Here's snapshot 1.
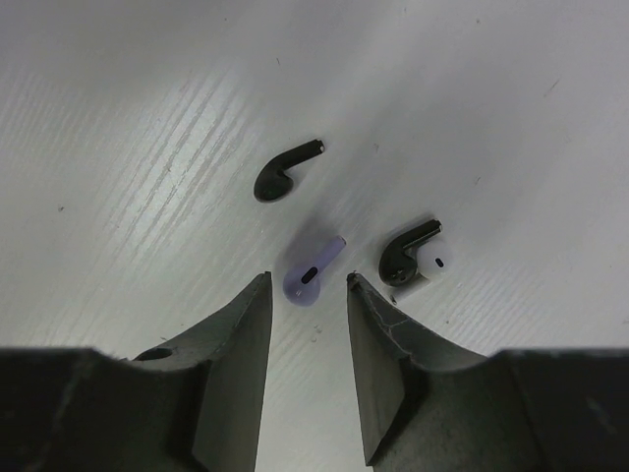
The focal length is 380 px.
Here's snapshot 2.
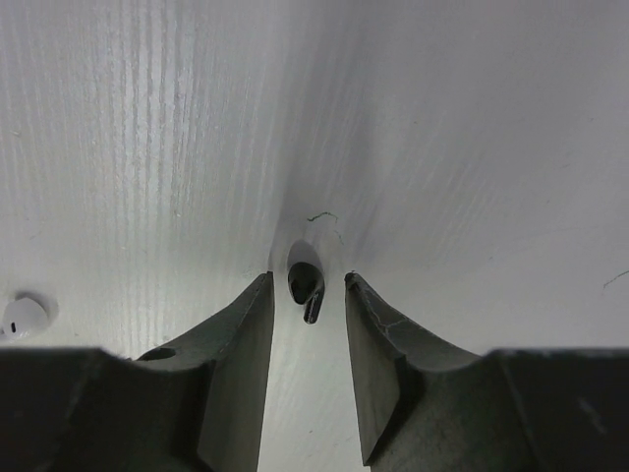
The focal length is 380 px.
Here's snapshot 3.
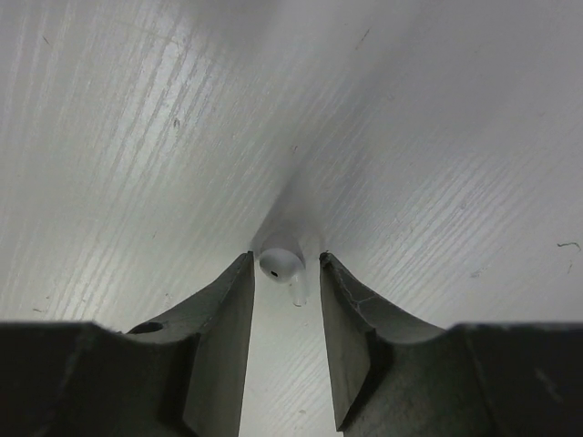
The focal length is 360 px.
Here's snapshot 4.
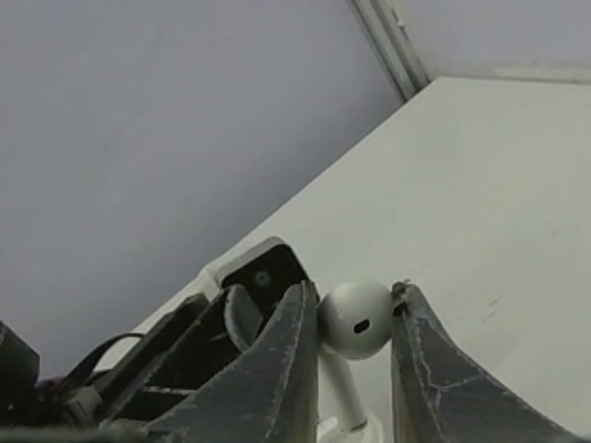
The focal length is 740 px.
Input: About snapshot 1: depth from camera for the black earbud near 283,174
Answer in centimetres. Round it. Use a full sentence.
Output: From the lens, the black earbud near 283,174 is about 15 centimetres away.
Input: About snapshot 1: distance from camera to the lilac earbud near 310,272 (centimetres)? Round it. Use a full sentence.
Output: Along the camera's viewing axis, the lilac earbud near 310,272 is 15 centimetres out.
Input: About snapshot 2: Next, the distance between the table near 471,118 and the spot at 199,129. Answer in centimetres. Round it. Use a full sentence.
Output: The real-world distance between the table near 471,118 and the spot at 199,129 is approximately 9 centimetres.
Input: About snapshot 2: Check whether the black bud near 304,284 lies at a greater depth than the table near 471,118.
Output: Yes
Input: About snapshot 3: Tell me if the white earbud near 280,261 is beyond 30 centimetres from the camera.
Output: No
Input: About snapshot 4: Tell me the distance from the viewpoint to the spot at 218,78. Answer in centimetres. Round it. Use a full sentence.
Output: From where the picture was taken, the spot at 218,78 is about 75 centimetres away.
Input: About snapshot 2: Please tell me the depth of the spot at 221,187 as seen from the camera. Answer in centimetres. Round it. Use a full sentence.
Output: The spot at 221,187 lies at roughly 13 centimetres from the camera.
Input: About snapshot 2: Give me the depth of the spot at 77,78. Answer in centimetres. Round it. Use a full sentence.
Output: The z-distance from the camera to the spot at 77,78 is 11 centimetres.
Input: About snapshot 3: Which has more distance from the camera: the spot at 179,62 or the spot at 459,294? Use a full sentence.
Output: From the camera's viewpoint, the farther of the spot at 459,294 and the spot at 179,62 is the spot at 459,294.
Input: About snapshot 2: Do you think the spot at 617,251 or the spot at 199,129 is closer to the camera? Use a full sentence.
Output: Of the spot at 617,251 and the spot at 199,129, the lower depth value goes to the spot at 199,129.
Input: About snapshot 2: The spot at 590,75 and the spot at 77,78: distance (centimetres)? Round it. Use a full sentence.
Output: The vector from the spot at 590,75 to the spot at 77,78 has a length of 16 centimetres.
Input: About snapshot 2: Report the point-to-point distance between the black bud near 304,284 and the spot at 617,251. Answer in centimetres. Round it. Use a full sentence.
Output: A string stretched from the black bud near 304,284 to the spot at 617,251 would measure 13 centimetres.
